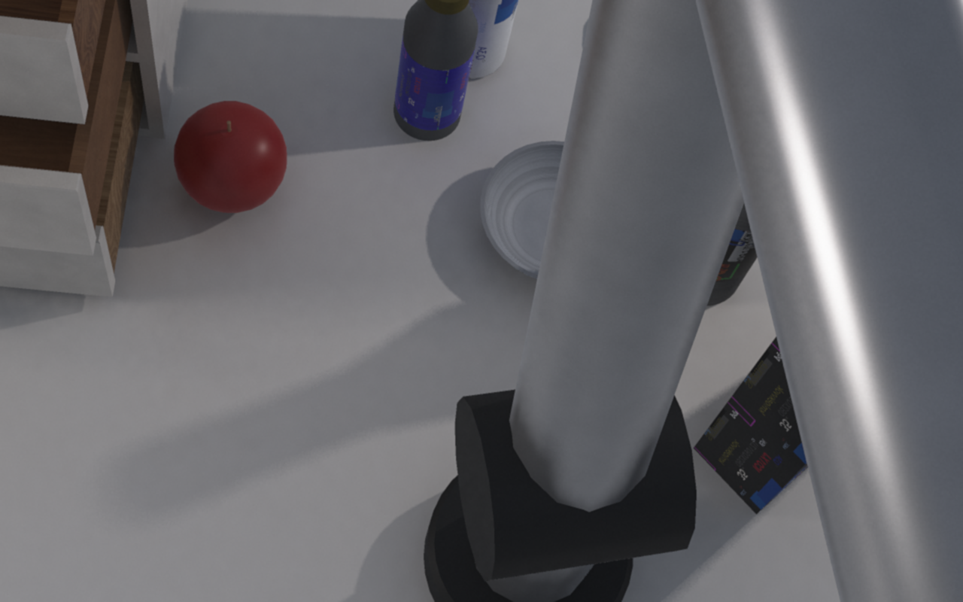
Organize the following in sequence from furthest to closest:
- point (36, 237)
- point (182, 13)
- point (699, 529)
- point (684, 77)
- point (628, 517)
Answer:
1. point (182, 13)
2. point (699, 529)
3. point (36, 237)
4. point (628, 517)
5. point (684, 77)

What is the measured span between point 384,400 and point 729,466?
0.759 ft

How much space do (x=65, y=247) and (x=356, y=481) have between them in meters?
0.238

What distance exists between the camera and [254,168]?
1.008m

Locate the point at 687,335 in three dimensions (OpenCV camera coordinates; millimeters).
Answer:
(90, 15, 664)

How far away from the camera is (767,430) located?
93.0 centimetres

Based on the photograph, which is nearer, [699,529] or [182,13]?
[699,529]

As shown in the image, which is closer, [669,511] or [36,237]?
[669,511]

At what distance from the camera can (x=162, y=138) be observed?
1.077m

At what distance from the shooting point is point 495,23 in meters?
1.065

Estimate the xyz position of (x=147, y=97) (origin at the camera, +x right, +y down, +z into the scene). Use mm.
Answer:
(-225, -137, 1029)

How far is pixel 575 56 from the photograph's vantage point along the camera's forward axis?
3.769ft

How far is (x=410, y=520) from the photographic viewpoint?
3.225 ft

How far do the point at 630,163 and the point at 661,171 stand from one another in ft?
0.040

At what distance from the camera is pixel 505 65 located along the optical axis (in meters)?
1.138

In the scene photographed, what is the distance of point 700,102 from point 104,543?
572 millimetres

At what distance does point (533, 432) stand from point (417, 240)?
0.351 meters

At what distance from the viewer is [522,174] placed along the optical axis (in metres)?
1.086

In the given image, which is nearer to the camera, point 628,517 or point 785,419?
point 628,517

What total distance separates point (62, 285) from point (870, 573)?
73.3cm

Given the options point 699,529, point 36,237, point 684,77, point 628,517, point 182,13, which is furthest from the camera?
point 182,13

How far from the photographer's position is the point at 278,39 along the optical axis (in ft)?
3.686

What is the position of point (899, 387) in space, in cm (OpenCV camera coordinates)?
(10.0, 2.1, 36.5)
